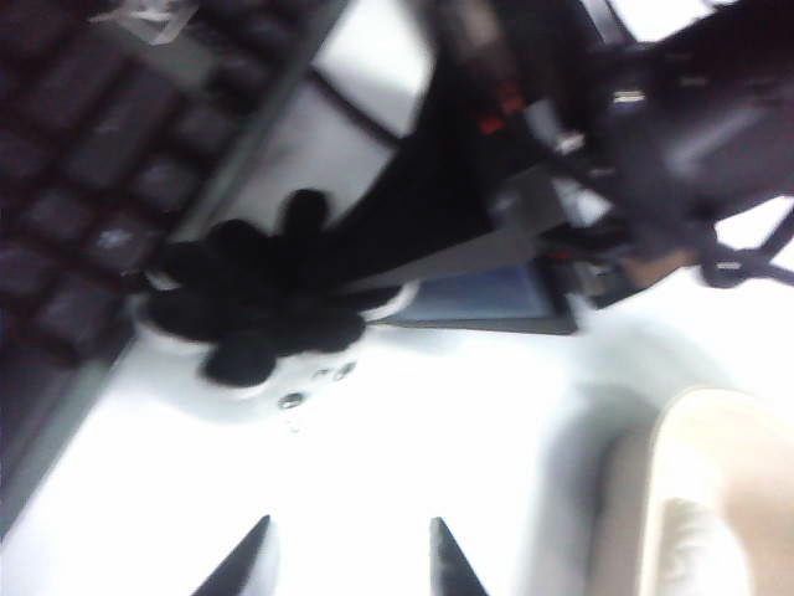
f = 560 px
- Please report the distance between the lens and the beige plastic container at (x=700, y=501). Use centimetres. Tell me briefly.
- The distance between the lens and the beige plastic container at (x=700, y=501) is 28.4cm.
